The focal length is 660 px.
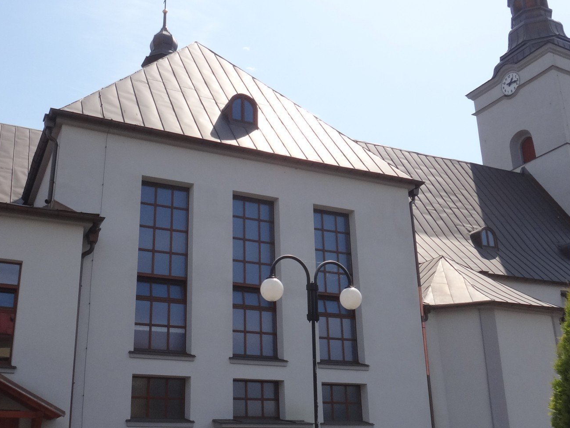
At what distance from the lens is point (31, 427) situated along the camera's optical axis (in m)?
13.6

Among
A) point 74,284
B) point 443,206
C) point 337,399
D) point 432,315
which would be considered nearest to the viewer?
point 74,284

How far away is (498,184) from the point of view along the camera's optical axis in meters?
34.9

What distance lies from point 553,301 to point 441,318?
25.1ft

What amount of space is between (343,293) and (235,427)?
636cm

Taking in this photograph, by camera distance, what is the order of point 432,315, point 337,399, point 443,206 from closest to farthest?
point 337,399 < point 432,315 < point 443,206

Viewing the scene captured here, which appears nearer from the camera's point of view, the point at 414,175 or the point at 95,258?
the point at 95,258

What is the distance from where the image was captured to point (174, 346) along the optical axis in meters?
16.8

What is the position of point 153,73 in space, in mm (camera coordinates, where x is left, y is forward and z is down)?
(4206, 21064, -4476)

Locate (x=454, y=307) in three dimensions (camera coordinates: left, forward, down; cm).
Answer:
(-553, 2198, 304)

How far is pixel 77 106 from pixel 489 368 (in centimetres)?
1470

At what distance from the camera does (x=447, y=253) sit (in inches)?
1050

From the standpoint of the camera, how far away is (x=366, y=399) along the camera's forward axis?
1879 cm

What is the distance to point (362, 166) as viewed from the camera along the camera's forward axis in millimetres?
21682

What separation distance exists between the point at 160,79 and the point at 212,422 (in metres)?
10.7

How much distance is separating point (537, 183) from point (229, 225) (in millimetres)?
24124

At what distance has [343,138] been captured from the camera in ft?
76.5

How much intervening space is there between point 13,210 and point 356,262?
10.0m

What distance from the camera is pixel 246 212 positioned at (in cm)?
1936

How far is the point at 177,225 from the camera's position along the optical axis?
1811 cm

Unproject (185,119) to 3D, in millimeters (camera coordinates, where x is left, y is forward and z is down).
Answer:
(2922, 19442, -2770)

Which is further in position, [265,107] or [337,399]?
[265,107]

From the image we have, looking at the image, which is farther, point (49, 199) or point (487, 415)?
point (487, 415)
